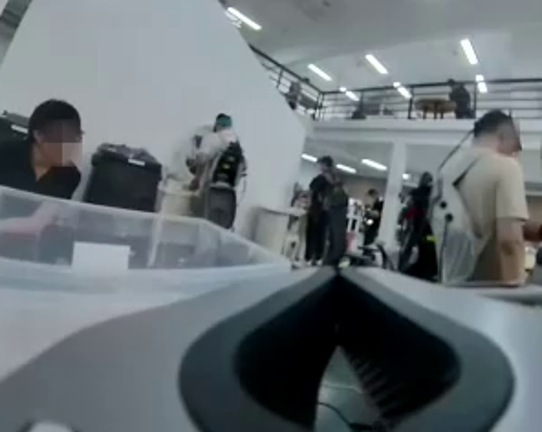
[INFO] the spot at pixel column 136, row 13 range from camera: 7.7 ft
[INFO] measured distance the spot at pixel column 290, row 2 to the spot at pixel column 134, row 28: 16.6 ft
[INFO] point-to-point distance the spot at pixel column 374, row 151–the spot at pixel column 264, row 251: 18.3 ft
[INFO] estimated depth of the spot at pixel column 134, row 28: 7.9 ft
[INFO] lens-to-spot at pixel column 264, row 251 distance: 2.4 ft
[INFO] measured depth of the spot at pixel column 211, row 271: 1.8 ft
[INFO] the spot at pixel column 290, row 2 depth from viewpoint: 18.3 ft
